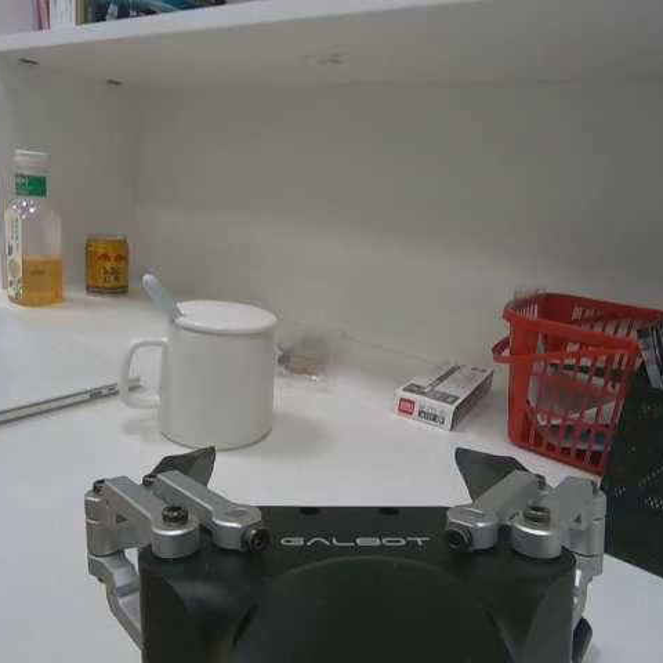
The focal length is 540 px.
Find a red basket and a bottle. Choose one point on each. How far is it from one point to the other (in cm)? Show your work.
Red basket: pixel (569, 351), depth ≈ 40.6 cm
Bottle: pixel (32, 221), depth ≈ 71.3 cm
Gap across the image ≈ 58.8 cm
Depth gap = 71.3 - 40.6 = 30.7 cm
Total distance = √(gap across the image² + depth gap²) = √(58.8² + 30.7²) = 66.3 cm
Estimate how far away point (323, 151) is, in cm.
72.4
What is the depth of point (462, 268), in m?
0.64
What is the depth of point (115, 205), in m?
0.94
